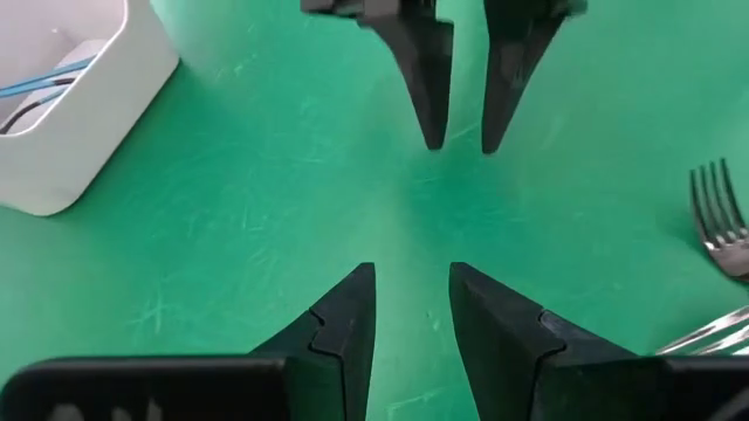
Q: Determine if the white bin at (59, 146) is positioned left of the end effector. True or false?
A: True
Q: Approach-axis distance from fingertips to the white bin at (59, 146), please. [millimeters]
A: That'd be 155 millimeters.
